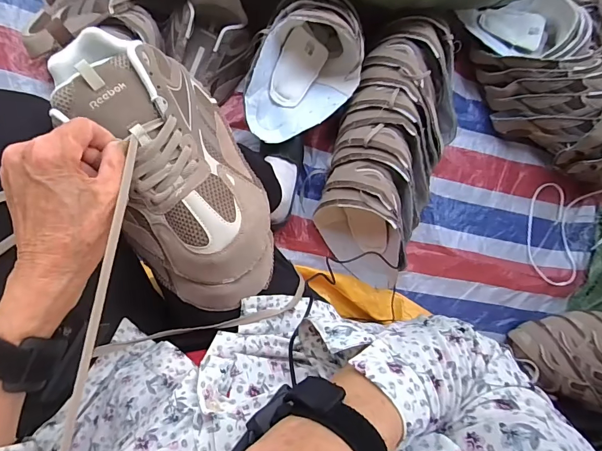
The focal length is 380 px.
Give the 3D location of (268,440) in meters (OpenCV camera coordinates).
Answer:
(-0.017, 0.108, 0.189)

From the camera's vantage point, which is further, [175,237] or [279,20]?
[279,20]

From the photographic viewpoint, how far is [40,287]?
0.224 meters

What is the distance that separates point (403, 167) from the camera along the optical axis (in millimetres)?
713

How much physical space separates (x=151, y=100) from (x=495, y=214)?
33.82 inches

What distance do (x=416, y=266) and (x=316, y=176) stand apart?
0.307 m

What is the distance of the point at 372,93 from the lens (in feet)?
2.394

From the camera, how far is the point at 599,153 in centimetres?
84.0

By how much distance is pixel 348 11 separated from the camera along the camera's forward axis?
64.9 cm

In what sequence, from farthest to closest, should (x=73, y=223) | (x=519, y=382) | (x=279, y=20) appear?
1. (x=279, y=20)
2. (x=519, y=382)
3. (x=73, y=223)

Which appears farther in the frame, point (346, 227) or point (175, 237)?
point (346, 227)

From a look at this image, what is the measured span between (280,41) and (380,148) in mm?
267

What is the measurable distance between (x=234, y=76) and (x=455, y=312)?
28.29 inches

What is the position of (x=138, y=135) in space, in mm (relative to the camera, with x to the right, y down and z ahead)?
(-137, -76, 306)

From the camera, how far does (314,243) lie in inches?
32.33

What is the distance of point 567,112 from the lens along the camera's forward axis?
853 mm

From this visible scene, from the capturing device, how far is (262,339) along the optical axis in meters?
0.349

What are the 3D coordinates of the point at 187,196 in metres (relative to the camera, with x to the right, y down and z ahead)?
(-0.099, -0.026, 0.320)

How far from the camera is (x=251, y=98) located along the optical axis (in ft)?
2.273

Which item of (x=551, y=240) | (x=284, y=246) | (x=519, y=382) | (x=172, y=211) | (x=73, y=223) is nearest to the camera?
(x=73, y=223)

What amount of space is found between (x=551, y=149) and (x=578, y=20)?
25.4 centimetres

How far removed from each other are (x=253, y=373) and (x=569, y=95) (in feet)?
2.824

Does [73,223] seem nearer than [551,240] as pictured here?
Yes
